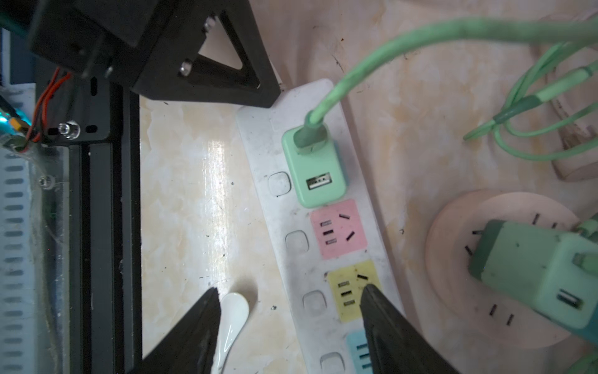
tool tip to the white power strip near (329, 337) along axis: 0.023 m
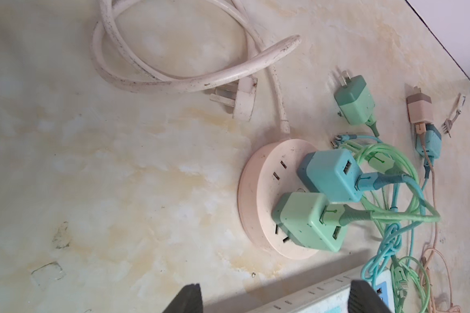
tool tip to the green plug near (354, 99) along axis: 0.255 m
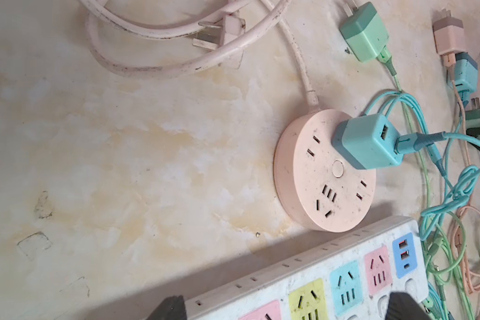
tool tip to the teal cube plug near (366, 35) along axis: 0.278 m
